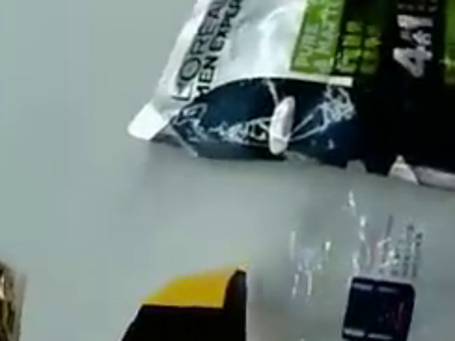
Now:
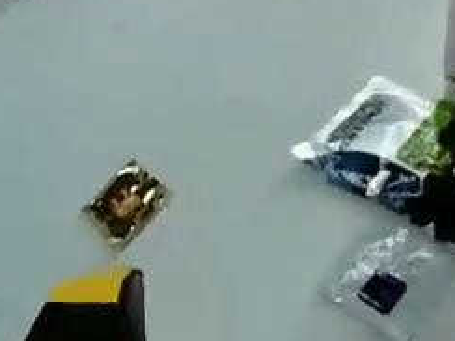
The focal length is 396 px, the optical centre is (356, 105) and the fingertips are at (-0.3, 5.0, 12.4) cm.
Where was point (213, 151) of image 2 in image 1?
[39, 180]
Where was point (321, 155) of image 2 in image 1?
[176, 116]
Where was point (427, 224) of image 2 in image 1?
[393, 163]
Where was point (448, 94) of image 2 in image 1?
out of view
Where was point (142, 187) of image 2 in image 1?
out of view
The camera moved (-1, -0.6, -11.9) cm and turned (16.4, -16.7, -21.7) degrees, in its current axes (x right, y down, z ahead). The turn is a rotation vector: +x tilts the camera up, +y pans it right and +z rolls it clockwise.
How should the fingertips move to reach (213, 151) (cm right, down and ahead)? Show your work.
Same point in image 1: (39, 180)
Lens distortion: too large to triangulate
Depth ~ 30.1 cm
Right of the camera ~ -11.5 cm
Down from the camera ~ 3.7 cm
From the fingertips = (right, down, depth) - fingertips = (-11.5, 3.7, 30.1) - (-0.3, 5.0, 12.4) = (-11.2, -1.3, 17.7) cm
Between the fingers? no
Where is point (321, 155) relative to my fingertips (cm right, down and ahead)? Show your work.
Same point in image 1: (176, 116)
Lens distortion: too large to triangulate
Depth ~ 29.1 cm
Right of the camera = (x - centre x) * depth / focal length = (321 - 356) * 29.1 / 396 = -2.6 cm
Down from the camera = (y - centre y) * depth / focal length = (155 - 105) * 29.1 / 396 = 3.7 cm
From the fingertips = (right, down, depth) - fingertips = (-2.6, 3.7, 29.1) - (-0.3, 5.0, 12.4) = (-2.3, -1.3, 16.7) cm
Between the fingers? no
